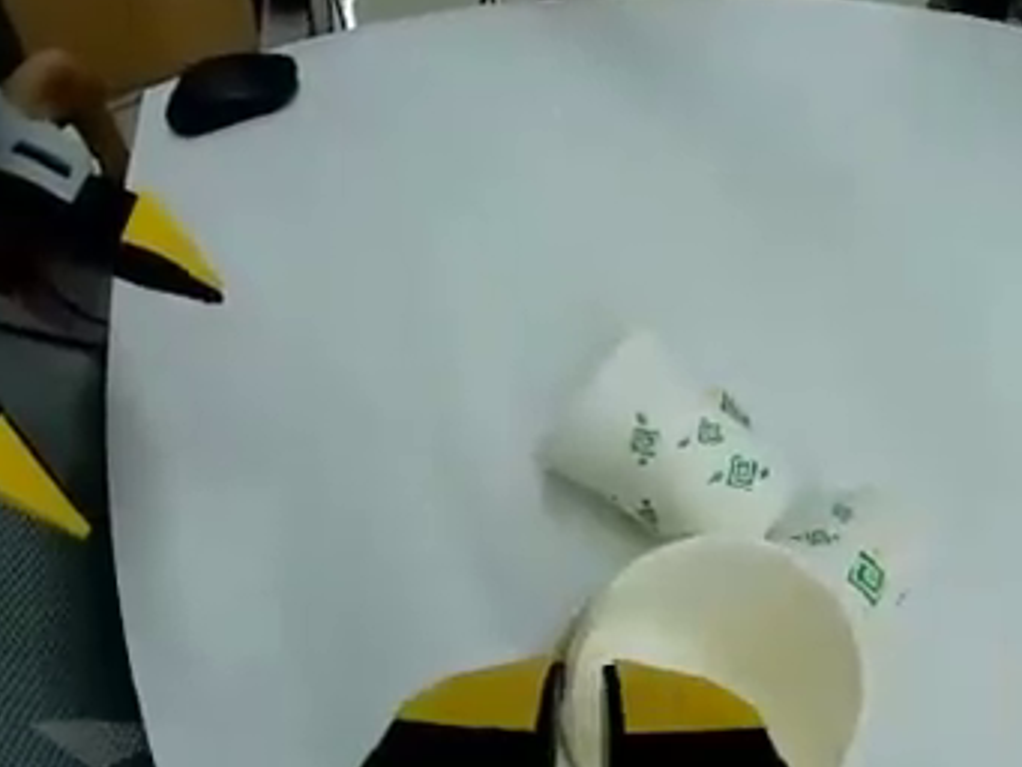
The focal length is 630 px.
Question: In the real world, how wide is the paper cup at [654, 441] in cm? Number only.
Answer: 5.6

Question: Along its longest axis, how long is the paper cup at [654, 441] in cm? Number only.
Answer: 8.3

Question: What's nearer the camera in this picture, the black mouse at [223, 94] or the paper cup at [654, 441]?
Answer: paper cup

